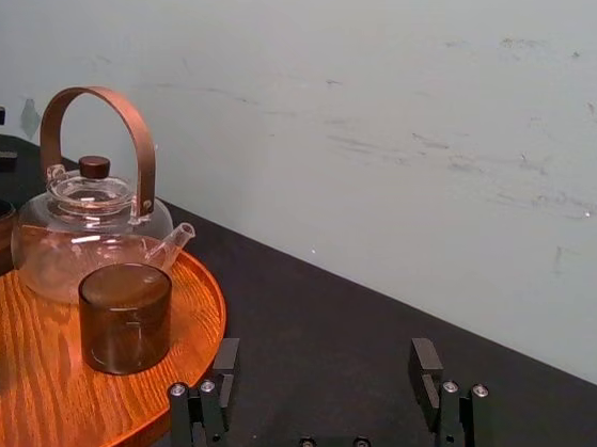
> What is the range offset of the surface at <318, 159> behind the surface at <53, 186>? Give it in meters. Answer in JSON.
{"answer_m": 0.119}
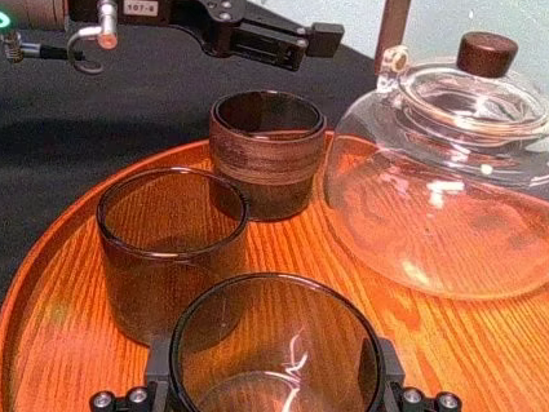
> What is the range offset of the surface at <375, 160> behind the surface at <109, 282>? Give it in meters. Answer in JSON.
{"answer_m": 0.039}
